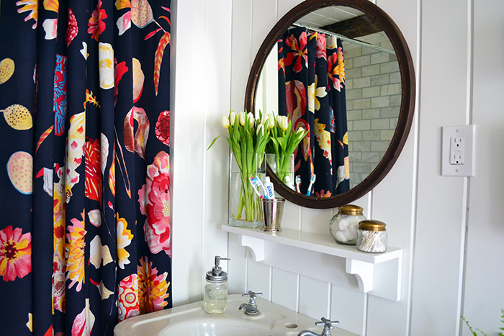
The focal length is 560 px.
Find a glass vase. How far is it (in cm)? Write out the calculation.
Position in the image: (245, 190)
Edge pixels: (244, 226), (247, 153)
Apparent span = sqrt((247 - 244)**2 + (226 - 153)**2) = 73 px
Actual span ~ 21.9 cm
Depth = focal length * actual span / apparent span = 560 * 21.9 / 73 = 168.0 cm
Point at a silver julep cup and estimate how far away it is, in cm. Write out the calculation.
Position in the image: (272, 214)
Edge pixels: (271, 232), (274, 198)
Apparent span = sqrt((274 - 271)**2 + (232 - 198)**2) = 34 px
Actual span ~ 9.5 cm
Depth = focal length * actual span / apparent span = 560 * 9.5 / 34 = 156.5 cm
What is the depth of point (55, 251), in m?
1.52
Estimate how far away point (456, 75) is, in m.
1.28
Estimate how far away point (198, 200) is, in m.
1.78
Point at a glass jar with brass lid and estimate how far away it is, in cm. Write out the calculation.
Position in the image: (346, 224)
Edge pixels: (339, 243), (353, 204)
Apparent span = sqrt((353 - 339)**2 + (243 - 204)**2) = 41 px
Actual span ~ 10.4 cm
Depth = focal length * actual span / apparent span = 560 * 10.4 / 41 = 142.0 cm
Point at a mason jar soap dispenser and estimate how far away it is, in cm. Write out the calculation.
Position in the image: (216, 289)
Edge pixels: (214, 313), (218, 255)
Apparent span = sqrt((218 - 214)**2 + (313 - 255)**2) = 58 px
Actual span ~ 16.5 cm
Depth = focal length * actual span / apparent span = 560 * 16.5 / 58 = 159.3 cm
